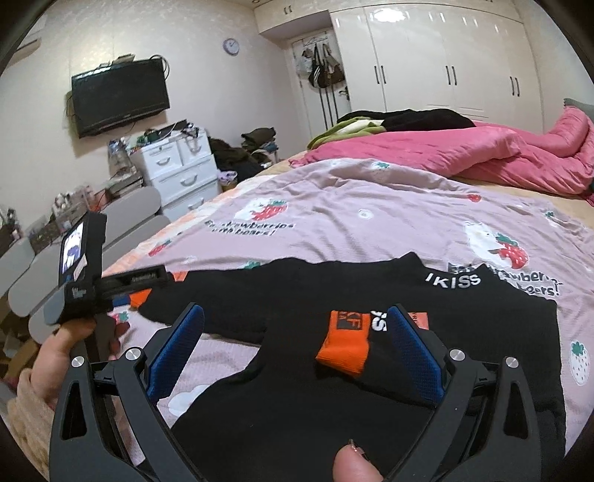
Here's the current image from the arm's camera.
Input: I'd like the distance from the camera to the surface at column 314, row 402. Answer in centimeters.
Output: 18.2 centimetres.
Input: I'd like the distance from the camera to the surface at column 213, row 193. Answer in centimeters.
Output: 163.5 centimetres.
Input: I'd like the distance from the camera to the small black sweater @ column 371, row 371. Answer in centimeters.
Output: 18.5 centimetres.
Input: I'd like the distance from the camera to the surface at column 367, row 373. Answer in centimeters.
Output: 18.6 centimetres.
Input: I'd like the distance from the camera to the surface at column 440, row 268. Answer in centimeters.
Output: 30.9 centimetres.
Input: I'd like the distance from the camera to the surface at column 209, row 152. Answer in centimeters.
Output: 154.0 centimetres.
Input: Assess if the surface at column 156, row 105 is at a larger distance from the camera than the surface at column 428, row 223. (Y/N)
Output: Y.
